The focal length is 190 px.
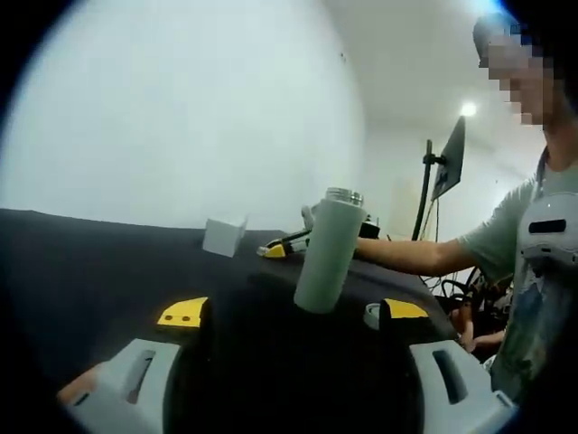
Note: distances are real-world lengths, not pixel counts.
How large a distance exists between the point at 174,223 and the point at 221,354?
46.0cm

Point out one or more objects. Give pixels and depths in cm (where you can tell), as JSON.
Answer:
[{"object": "box", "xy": [224, 235], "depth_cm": 36.0}, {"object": "stand", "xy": [424, 188], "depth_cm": 86.1}, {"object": "person", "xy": [502, 230]}, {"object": "black table", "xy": [91, 271]}, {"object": "small round lid", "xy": [371, 316], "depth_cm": 20.3}]

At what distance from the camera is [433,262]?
337mm

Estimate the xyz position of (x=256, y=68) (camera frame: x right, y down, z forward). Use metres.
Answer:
(-0.138, -0.567, 0.556)

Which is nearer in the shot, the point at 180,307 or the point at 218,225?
the point at 180,307

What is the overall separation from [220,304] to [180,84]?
0.525 meters

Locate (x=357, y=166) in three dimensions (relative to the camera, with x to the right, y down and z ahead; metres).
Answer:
(0.762, -0.590, 2.099)

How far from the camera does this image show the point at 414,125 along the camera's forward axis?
6.743ft

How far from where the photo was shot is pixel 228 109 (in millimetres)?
530

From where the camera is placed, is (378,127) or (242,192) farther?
(378,127)

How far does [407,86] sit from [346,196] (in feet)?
7.209

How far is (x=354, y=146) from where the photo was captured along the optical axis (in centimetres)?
185.1

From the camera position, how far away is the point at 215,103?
0.475 meters

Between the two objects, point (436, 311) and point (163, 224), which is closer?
point (436, 311)

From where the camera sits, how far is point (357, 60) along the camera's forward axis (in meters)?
1.341

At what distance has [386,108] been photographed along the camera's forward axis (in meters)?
1.979

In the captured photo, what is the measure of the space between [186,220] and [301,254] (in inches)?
13.98

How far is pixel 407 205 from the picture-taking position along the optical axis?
2157 millimetres
